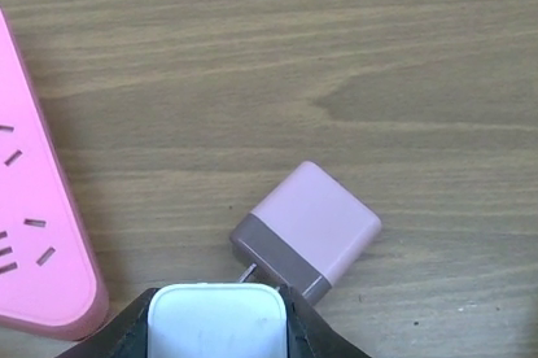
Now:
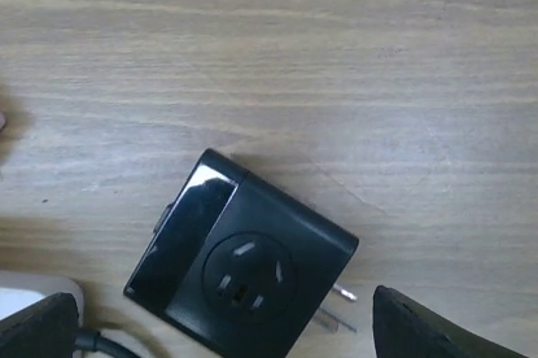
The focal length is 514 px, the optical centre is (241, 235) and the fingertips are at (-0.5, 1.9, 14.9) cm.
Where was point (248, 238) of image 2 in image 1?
out of view
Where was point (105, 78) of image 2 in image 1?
[470, 193]
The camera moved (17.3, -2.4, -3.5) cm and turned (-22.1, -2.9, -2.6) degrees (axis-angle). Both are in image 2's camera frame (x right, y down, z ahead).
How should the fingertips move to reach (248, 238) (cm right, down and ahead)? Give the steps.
In image 1: out of view, so can't triangulate
Estimated depth: about 17.3 cm
Right of the camera = (x - centre x) * depth / focal length = (248 - 241) * 17.3 / 514 = 0.2 cm
Down from the camera = (y - centre y) * depth / focal length = (238 - 235) * 17.3 / 514 = 0.1 cm
Offset = (right, down, depth) - fingertips = (0.2, 0.1, 17.3) - (-0.5, 1.9, 14.9) = (0.7, -1.8, 2.4) cm
Between the fingers? no
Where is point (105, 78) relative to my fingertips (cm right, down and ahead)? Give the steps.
In image 1: (470, 193)
Lens distortion: small
Corrected for the turn = (470, 193) rotated by (22.1, 2.9, 2.6) degrees = (537, -15)
Parallax in x = 537 - 105 = 432 px
Pixels from centre = 537 - 241 = 296 px
Depth = (focal length * move right - pixels from centre * move ahead) / parallax = (514 * 17.3 - 296 * (-3.5)) / 432 = (8892.2 - (-1036)) / 432 = 9928.2 / 432 = 23.0 cm
Right of the camera = (x - centre x) * depth / focal length = (105 - 241) * 23.0 / 514 = -6.1 cm
Down from the camera = (y - centre y) * depth / focal length = (78 - 235) * 23.0 / 514 = -7.0 cm
Offset = (right, down, depth) - fingertips = (-6.1, -7.0, 23.0) - (-0.5, 1.9, 14.9) = (-5.6, -8.9, 8.1) cm
Between the fingers? no
